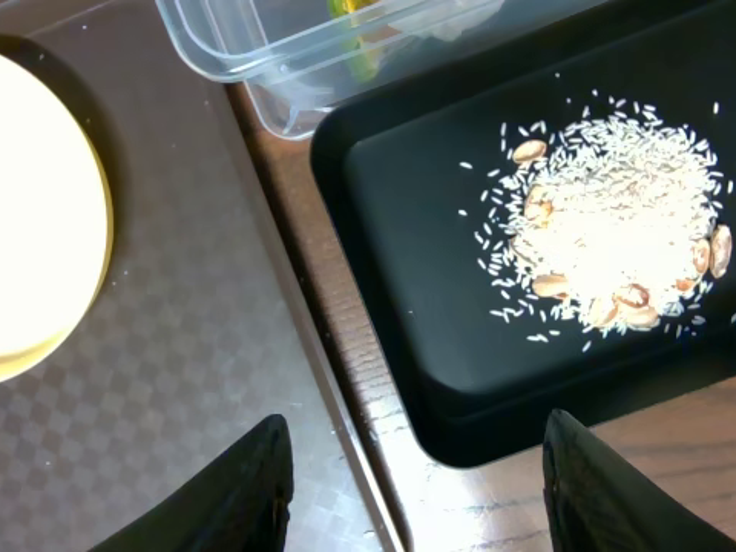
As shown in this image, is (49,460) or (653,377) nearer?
(653,377)

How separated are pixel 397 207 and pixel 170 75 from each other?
145mm

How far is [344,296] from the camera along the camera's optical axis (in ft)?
0.93

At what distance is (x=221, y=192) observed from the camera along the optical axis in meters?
0.28

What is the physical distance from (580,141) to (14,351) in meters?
0.34

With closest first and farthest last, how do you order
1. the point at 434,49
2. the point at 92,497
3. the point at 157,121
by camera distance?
the point at 434,49 < the point at 157,121 < the point at 92,497

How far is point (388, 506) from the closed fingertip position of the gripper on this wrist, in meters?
0.22

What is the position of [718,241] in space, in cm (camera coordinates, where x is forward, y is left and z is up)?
(25.4, -19.1, 1.9)

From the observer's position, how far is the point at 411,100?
25.9cm

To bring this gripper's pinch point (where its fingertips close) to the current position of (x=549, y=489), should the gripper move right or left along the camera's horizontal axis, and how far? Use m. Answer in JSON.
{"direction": "right", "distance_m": 0.026}

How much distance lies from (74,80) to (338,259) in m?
0.18

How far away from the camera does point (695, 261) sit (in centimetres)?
25.6

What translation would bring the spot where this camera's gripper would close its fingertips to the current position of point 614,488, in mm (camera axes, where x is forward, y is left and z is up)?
(-32, -25, 7)

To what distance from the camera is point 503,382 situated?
27.6cm

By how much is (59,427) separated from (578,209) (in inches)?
12.77

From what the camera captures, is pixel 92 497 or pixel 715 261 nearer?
pixel 715 261

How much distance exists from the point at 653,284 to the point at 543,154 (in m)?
0.09

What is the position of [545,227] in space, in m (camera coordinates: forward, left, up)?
(0.264, -0.097, 0.026)

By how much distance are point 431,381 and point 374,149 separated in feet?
0.44

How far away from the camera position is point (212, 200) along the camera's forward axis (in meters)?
0.28

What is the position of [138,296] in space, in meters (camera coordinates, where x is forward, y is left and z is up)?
(0.295, 0.130, -0.012)

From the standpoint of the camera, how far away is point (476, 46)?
0.780ft

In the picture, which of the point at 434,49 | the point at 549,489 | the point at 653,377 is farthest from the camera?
the point at 653,377

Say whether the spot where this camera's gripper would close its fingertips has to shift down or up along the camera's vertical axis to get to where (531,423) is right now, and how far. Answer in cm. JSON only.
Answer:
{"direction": "down", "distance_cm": 4.6}

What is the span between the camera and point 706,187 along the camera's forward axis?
25.3cm

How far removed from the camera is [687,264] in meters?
0.26

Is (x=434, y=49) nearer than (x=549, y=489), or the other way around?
(x=549, y=489)
